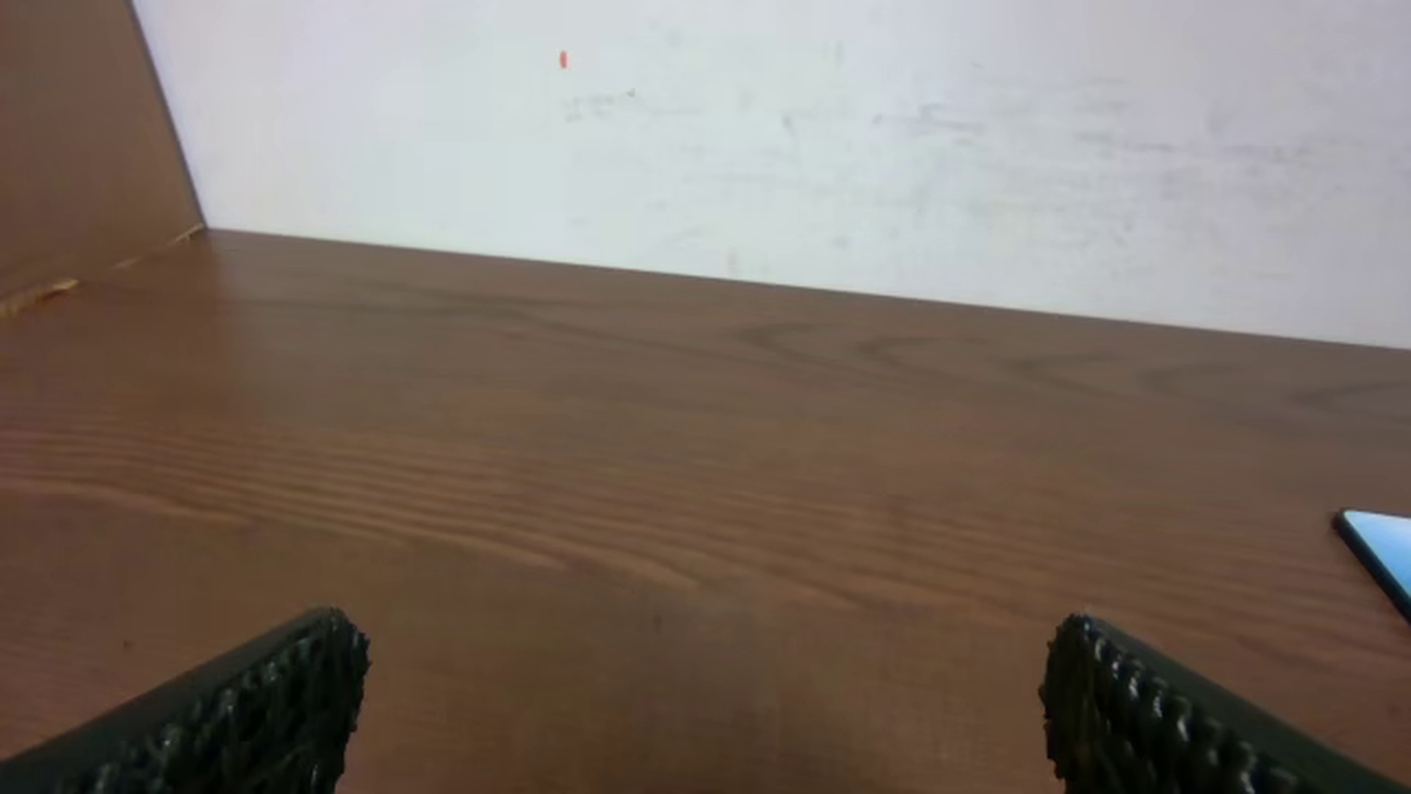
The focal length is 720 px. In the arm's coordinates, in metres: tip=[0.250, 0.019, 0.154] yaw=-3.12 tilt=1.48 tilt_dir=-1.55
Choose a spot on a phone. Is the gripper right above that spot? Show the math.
Phone: at (1374, 532)
Where the gripper would land: below the image
Gap right in the image ≈ 0.353 m
Gap up in the image ≈ 0.214 m
Image right, in the arm's axes = (cos(yaw), sin(yaw)) = (cos(-3.12), sin(-3.12)) = (-1.000, -0.022)
Image up, in the arm's axes = (-sin(yaw), cos(yaw)) = (0.022, -1.000)
Move = gap right · image right + gap up · image up = 0.353 · (-1.000, -0.022) + 0.214 · (0.022, -1.000) = (-0.348, -0.222) m
Goal = tip + move = (0.250, 0.019) + (-0.348, -0.222) = (-0.098, -0.203) m
Length of the move = √((-0.348)² + (-0.222)²) = 0.413 m
Lined up (within 0.02 m)? 0.413 ≥ 0.02, so no
